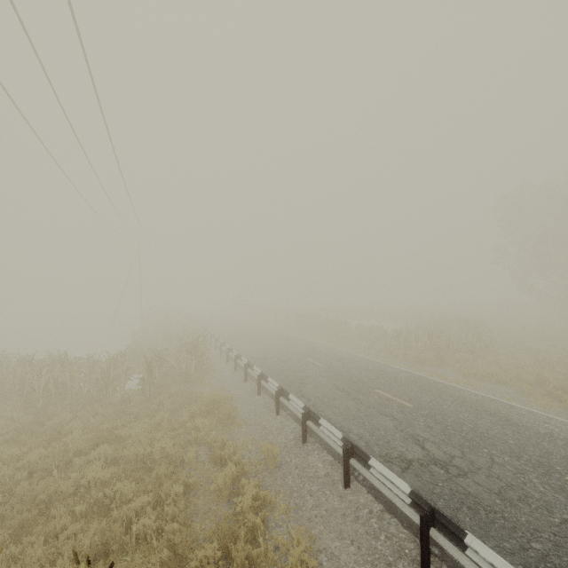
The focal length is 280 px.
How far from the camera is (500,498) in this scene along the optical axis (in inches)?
218

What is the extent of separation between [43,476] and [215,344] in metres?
14.1

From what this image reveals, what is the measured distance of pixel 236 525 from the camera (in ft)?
15.6

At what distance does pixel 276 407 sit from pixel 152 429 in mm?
3991

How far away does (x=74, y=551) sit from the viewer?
2.37 metres

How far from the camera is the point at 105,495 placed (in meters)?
6.14

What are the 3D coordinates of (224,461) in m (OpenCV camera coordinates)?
(-1.49, 4.48, 7.15)

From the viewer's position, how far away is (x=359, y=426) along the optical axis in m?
8.58

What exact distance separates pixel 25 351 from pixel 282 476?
3027 centimetres

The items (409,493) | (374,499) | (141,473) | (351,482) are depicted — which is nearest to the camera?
(409,493)

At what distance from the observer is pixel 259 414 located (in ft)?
32.9

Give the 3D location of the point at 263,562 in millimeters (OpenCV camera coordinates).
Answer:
(-333, 4443, 4535)

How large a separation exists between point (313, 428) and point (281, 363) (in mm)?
7370

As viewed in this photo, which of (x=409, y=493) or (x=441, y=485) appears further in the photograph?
(x=441, y=485)

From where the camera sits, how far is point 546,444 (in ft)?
24.1

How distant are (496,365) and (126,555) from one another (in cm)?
1700

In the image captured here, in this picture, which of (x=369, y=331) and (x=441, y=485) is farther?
(x=369, y=331)

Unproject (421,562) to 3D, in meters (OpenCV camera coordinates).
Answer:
(2.12, 4.30, 4.39)

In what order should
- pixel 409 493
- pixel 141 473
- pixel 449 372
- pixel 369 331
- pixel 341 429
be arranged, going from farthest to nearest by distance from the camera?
pixel 369 331, pixel 449 372, pixel 341 429, pixel 141 473, pixel 409 493

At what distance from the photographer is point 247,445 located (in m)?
8.05

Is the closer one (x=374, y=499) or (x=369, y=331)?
(x=374, y=499)
